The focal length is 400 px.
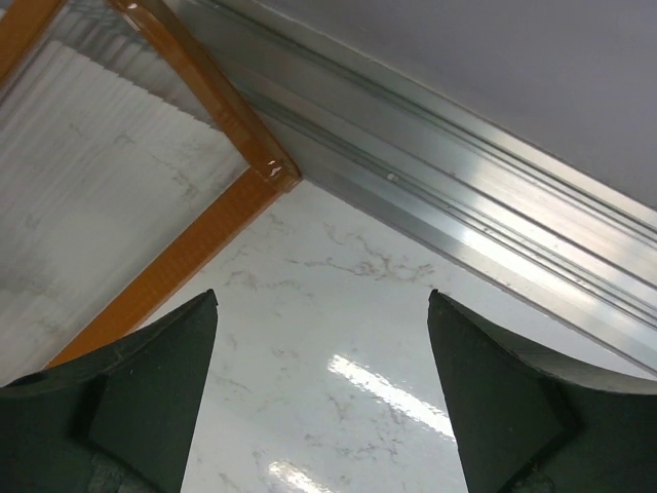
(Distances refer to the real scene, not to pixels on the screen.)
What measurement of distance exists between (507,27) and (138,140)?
208 mm

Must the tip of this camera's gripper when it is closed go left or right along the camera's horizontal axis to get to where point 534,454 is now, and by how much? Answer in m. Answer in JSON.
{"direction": "right", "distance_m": 0.041}

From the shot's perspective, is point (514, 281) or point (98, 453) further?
point (514, 281)

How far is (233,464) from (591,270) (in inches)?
9.51

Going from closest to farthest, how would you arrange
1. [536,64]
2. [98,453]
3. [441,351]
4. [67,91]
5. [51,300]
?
[98,453] → [441,351] → [536,64] → [67,91] → [51,300]

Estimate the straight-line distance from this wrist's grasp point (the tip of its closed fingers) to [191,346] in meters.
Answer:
0.049

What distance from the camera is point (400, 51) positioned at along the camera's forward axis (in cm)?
20.2

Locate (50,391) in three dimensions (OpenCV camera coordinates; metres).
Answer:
(-0.045, 0.024, 0.065)

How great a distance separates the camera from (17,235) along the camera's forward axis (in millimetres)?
263

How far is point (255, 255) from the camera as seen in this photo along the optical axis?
0.768 ft

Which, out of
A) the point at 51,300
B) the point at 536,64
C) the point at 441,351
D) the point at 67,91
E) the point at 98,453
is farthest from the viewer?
the point at 51,300

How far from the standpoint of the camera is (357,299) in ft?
0.743

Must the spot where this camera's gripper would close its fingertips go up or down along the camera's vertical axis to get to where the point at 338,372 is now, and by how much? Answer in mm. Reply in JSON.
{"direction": "down", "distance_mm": 53}

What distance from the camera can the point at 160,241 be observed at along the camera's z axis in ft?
0.795

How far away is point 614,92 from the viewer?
0.613 ft

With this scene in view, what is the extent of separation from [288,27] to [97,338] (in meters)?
0.207

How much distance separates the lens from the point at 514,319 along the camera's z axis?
0.212m

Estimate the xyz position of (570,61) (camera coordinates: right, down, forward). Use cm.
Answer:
(11.6, -8.8, 18.8)

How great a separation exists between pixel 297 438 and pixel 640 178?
23.4 cm

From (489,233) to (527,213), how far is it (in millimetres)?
21

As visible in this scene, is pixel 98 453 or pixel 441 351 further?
pixel 441 351

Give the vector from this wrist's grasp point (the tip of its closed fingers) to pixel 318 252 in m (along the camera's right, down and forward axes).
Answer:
(-0.002, -0.018, 0.077)

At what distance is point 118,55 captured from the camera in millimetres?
233

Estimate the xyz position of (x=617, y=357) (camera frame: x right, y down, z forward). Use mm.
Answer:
(150, 57, 205)

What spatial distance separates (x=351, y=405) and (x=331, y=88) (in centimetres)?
17.9

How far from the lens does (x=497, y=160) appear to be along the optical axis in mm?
201

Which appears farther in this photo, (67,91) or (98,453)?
(67,91)
